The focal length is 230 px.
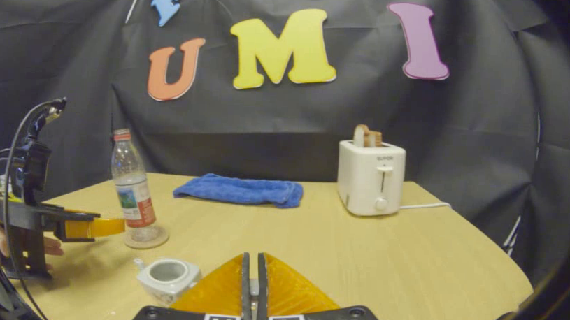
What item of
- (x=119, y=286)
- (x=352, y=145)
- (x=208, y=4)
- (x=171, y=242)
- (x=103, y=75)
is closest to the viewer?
(x=119, y=286)

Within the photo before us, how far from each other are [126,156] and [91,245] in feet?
0.67

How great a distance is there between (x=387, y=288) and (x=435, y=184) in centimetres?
50.9

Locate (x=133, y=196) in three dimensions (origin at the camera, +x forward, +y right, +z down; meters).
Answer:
(0.293, -0.231, 0.062)

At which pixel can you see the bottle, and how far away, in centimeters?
(133,190), 29.3 centimeters

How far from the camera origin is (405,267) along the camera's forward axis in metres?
0.26

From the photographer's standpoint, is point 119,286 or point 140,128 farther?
point 140,128

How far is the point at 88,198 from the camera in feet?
1.65

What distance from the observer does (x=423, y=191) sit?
1.842 feet

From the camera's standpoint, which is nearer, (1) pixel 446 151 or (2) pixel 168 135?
(1) pixel 446 151

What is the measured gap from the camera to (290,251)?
1.068 feet

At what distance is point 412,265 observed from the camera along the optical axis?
0.856 feet

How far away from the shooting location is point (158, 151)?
2.924ft

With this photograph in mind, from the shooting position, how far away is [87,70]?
32.81 inches

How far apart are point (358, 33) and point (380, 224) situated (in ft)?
1.88

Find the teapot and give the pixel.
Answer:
(167, 277)

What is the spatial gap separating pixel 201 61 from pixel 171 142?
0.40 meters

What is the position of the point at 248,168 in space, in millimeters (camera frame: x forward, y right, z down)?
(773, -122, 29)

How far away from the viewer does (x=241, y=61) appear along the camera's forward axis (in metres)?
0.73
